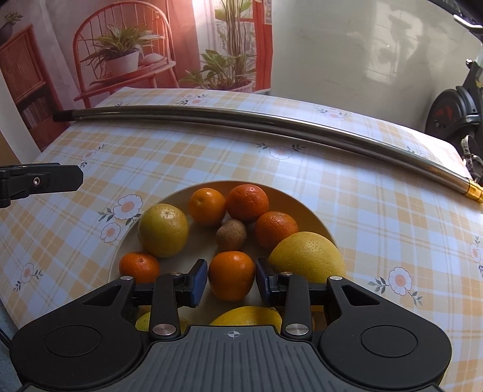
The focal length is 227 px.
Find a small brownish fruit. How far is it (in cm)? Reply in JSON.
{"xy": [231, 231], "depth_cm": 18.8}
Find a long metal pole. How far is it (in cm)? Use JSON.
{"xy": [241, 119], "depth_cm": 31.0}
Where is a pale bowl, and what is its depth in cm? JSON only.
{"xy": [303, 216], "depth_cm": 19.5}
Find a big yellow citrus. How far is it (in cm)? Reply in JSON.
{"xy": [306, 256], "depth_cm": 14.1}
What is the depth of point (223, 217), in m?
0.205
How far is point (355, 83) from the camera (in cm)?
100.7
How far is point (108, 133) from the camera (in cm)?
36.1
